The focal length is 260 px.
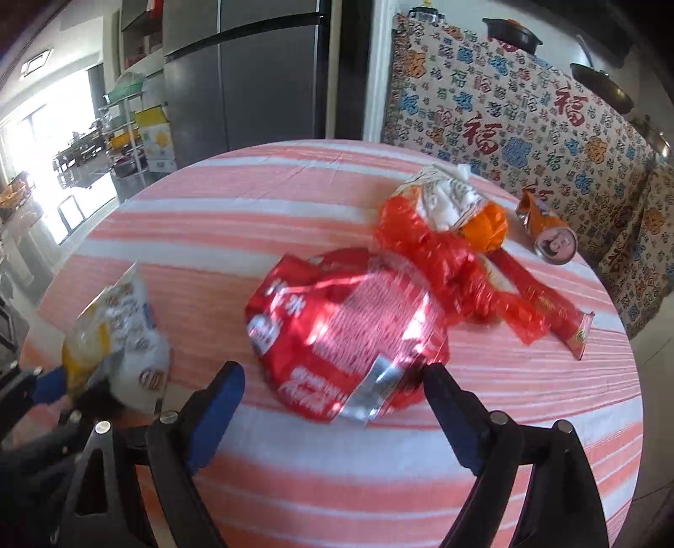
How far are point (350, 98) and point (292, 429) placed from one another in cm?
80.9

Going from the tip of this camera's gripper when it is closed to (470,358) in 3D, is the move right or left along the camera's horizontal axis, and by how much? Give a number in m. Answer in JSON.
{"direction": "right", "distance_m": 0.078}

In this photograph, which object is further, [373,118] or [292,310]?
[373,118]

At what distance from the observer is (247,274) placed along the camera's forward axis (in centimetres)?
16.3

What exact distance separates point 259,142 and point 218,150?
0.829 feet

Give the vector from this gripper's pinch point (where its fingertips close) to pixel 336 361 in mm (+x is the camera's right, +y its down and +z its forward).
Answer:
(0, -10, -35)

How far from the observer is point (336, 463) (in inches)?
3.68

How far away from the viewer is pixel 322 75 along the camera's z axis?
581mm

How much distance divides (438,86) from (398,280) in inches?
29.87

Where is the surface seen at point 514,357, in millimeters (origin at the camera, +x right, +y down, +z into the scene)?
(115, 43, 130)

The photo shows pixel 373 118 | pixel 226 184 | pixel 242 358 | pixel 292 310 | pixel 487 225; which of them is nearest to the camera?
pixel 292 310

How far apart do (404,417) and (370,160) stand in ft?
0.989

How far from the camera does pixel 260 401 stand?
0.110m

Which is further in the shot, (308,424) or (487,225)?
(487,225)

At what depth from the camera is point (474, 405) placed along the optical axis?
0.236 ft

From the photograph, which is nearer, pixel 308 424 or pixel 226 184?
pixel 308 424

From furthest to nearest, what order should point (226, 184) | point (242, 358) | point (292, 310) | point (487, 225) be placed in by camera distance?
point (226, 184) > point (487, 225) > point (242, 358) > point (292, 310)

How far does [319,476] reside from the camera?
0.089 meters

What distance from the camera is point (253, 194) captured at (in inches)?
9.12

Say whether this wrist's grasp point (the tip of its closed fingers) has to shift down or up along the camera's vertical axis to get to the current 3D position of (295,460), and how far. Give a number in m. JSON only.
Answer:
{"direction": "down", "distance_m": 0.037}

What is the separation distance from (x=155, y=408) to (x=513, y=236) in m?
0.333

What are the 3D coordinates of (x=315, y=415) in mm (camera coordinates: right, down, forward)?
(-7, 52, 97)

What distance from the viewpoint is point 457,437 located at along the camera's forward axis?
0.229 feet

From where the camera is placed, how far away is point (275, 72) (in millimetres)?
613

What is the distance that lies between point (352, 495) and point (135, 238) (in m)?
0.253

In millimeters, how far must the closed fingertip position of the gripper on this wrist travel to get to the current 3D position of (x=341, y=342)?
39

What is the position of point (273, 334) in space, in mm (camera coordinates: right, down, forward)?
(-22, 17, 94)
